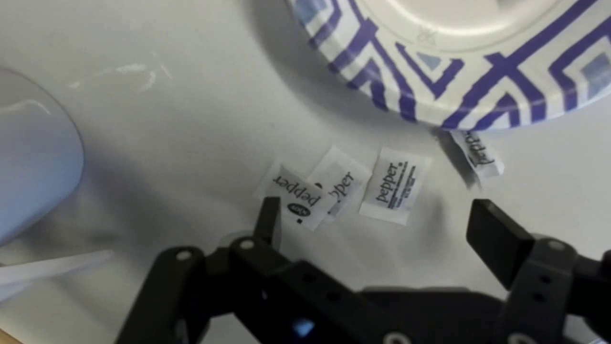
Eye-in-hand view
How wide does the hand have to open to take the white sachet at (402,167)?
about 0.026 m

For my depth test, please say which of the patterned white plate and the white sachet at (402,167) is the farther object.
the white sachet

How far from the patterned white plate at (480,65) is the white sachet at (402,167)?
about 0.057 m

